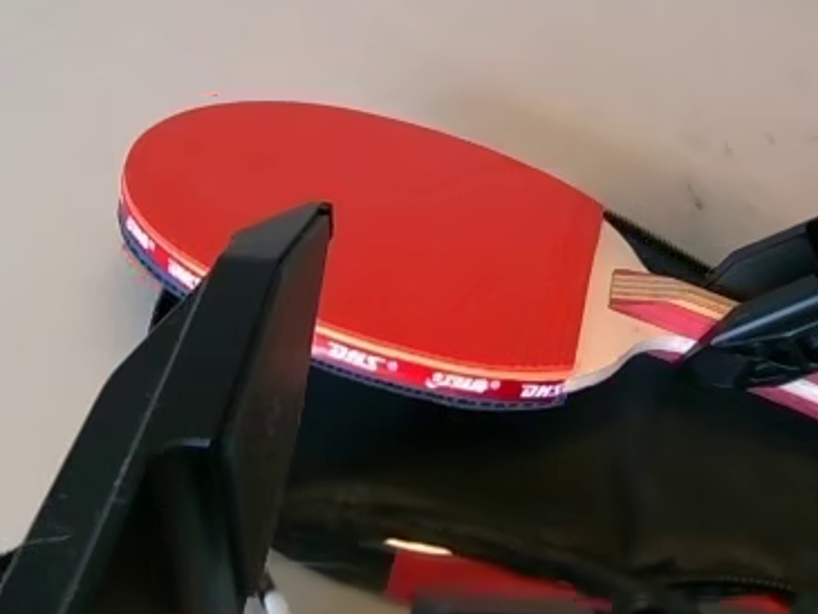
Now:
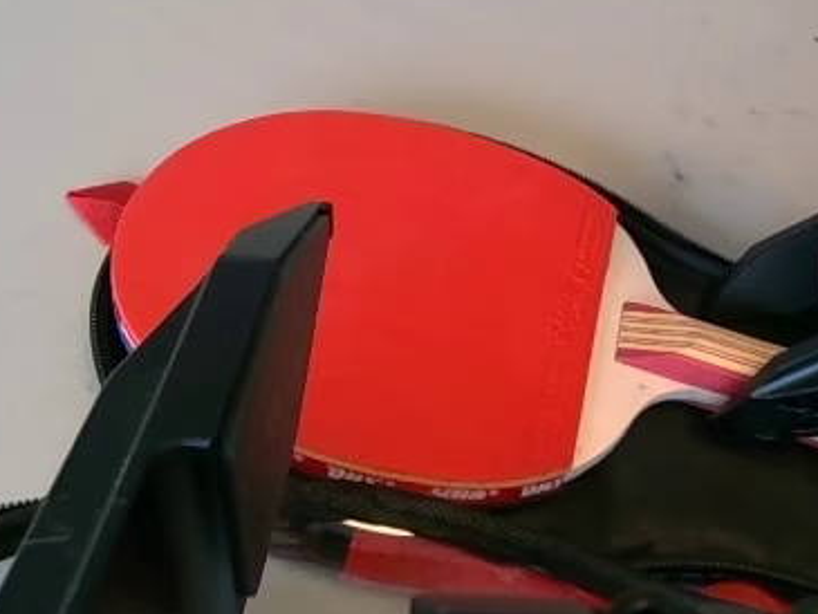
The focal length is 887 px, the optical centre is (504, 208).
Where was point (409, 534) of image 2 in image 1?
[446, 552]
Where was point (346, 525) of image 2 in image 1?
[388, 544]
